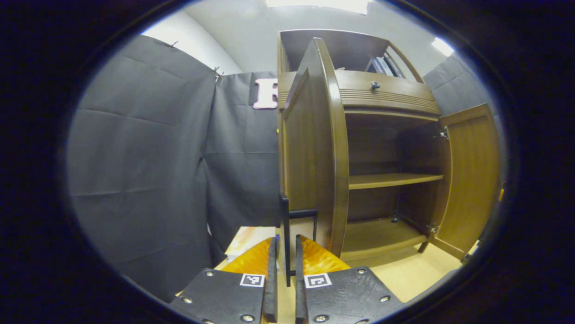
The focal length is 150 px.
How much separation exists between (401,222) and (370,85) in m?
0.76

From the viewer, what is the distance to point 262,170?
1060 mm

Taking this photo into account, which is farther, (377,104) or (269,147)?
(269,147)

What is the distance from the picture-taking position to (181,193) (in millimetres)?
703

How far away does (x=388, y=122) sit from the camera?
485 mm

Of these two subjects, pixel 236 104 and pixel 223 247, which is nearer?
pixel 223 247

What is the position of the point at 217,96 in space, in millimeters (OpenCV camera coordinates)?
(-611, -660, 1095)

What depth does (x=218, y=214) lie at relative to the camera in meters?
0.93

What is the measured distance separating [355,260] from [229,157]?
1.03 m

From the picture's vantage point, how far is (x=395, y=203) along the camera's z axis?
0.68m

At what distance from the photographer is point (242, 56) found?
194.6 cm

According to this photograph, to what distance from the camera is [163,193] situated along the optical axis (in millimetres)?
585

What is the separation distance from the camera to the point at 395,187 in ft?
2.24

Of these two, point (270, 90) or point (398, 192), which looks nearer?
point (398, 192)

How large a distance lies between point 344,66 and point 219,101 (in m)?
1.04

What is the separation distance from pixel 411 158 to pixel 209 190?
1272 millimetres

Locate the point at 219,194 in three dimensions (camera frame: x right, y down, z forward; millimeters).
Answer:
(-487, 260, 959)

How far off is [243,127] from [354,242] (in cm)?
110.6

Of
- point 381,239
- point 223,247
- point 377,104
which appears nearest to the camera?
point 377,104

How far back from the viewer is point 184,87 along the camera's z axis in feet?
2.54

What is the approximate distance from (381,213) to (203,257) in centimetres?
117.3

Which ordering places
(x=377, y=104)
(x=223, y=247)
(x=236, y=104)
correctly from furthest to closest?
(x=236, y=104) → (x=223, y=247) → (x=377, y=104)

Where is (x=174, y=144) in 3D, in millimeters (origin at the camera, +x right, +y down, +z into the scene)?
(-689, -126, 710)
